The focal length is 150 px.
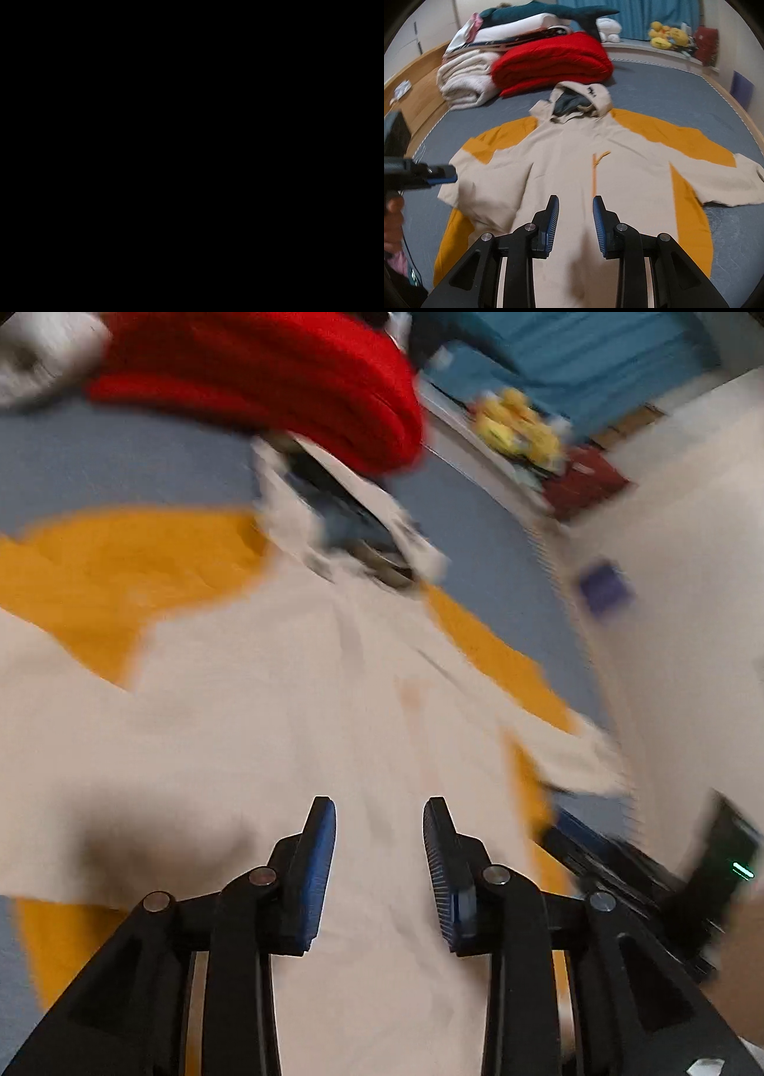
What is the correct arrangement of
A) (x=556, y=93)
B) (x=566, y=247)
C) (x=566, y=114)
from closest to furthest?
(x=566, y=247)
(x=566, y=114)
(x=556, y=93)

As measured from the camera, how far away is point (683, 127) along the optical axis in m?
0.349

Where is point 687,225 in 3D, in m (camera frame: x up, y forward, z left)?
(-0.123, 0.195, -0.214)

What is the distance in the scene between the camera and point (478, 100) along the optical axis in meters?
0.658

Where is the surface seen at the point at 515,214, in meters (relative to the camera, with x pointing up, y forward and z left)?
(-0.108, 0.265, 0.116)

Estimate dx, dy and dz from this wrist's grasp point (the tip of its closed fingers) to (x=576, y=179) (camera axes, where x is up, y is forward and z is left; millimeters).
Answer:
(-4, 170, -5)

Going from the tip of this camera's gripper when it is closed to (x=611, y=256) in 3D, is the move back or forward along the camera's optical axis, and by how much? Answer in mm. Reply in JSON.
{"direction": "back", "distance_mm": 65}

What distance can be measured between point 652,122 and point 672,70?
77.7 cm

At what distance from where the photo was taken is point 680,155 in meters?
0.292

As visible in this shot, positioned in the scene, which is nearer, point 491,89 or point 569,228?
point 569,228

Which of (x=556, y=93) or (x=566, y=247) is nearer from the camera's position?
(x=566, y=247)

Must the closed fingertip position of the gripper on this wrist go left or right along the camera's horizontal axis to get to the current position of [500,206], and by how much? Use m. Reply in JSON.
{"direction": "left", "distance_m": 0.159}

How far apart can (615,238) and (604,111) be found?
35.7cm

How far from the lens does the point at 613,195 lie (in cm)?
26.7

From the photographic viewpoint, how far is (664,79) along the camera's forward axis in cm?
60.2

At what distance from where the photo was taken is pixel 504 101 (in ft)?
2.127

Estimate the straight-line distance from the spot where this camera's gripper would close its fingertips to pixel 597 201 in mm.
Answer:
28

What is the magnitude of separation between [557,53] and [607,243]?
616 mm

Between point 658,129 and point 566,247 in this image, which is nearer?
point 566,247

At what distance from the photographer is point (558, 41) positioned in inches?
18.40

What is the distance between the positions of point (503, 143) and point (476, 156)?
3.96 inches

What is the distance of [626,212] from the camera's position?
241 mm

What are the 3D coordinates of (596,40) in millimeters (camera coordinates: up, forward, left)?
(593, 543, -112)

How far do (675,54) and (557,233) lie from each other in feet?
4.076

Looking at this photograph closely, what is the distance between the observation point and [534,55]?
1.557 feet

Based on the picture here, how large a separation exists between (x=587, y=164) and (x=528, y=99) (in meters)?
0.466

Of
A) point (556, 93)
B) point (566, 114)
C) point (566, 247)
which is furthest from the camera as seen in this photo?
point (556, 93)
